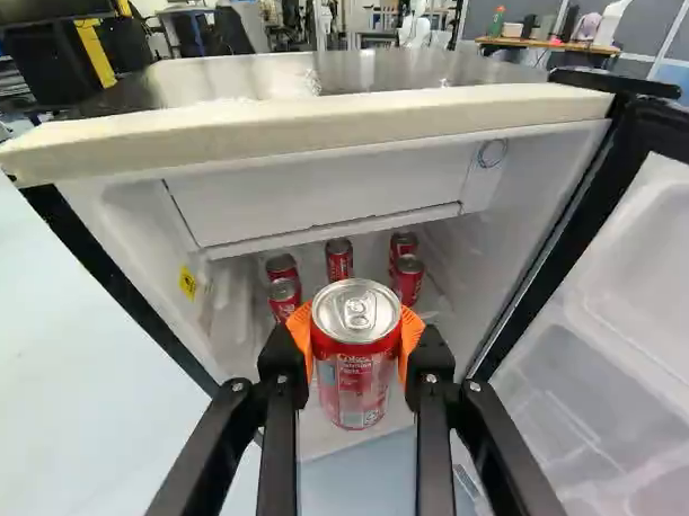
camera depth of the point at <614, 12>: 68.1 inches
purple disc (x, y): not in view
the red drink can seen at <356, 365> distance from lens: 6.0 inches
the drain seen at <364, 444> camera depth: no drain in this image
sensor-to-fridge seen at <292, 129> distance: 7.0 inches
